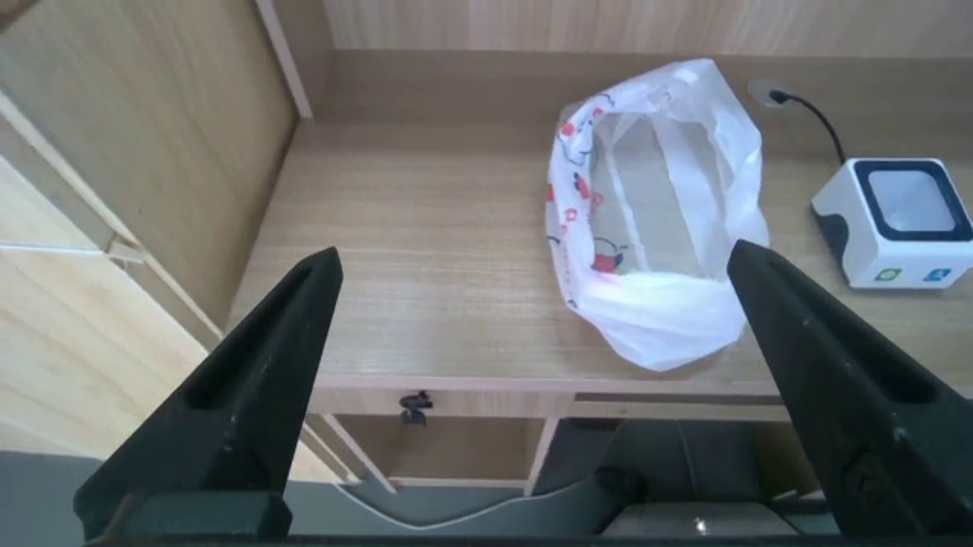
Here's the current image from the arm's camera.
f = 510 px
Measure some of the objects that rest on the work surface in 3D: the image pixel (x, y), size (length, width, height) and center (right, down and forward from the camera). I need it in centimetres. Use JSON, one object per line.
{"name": "white plastic bag", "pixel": [654, 180], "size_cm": [34.9, 20.0, 9.7], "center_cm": [15.8, -8.2, 48.3]}

